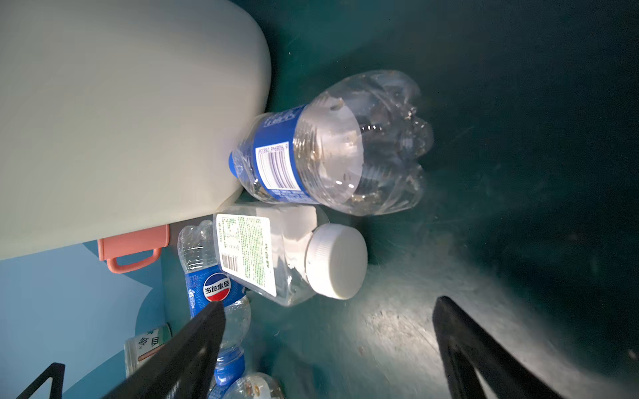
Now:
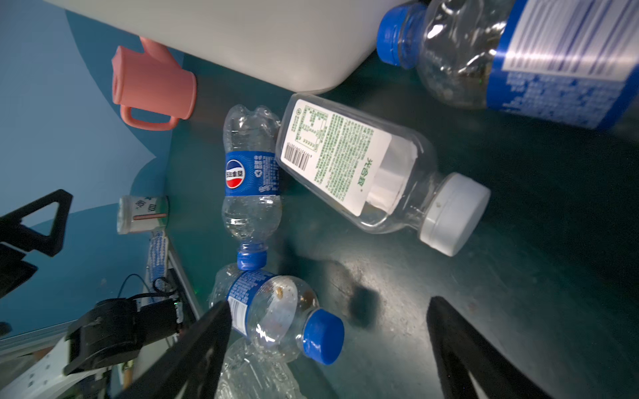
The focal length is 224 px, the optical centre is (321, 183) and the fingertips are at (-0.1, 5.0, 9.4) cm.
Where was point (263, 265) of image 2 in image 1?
[241, 372]
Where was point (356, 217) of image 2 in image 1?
[276, 298]
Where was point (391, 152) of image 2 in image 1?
[272, 231]
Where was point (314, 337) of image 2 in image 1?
out of view
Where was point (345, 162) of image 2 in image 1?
[256, 252]
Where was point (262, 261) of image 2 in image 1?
[240, 368]
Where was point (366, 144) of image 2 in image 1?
[261, 232]
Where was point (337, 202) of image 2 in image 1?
[262, 289]
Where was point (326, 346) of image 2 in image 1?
out of view
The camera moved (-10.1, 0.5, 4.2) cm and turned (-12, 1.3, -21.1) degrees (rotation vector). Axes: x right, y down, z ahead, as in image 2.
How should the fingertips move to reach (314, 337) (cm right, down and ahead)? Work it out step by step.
In image 1: out of view, so can't triangulate
Depth ≈ 16.0 cm
Right of the camera ≈ -0.5 cm
Down from the camera ≈ 10.4 cm
Offset = (right, down, depth) − fingertips = (-0.5, 10.4, 16.0) − (-0.1, 5.0, 9.4) = (-0.4, 5.4, 6.6) cm
Is that point where the fingertips would close? no
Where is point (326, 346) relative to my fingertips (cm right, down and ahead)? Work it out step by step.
In image 1: out of view, so can't triangulate
Depth ≈ 15.9 cm
Right of the camera ≈ 0.4 cm
Down from the camera ≈ 10.9 cm
Offset = (right, down, depth) − fingertips = (0.4, 10.9, 15.9) − (-0.1, 5.0, 9.4) = (0.5, 5.9, 6.5) cm
Is that point where the fingertips would close? no
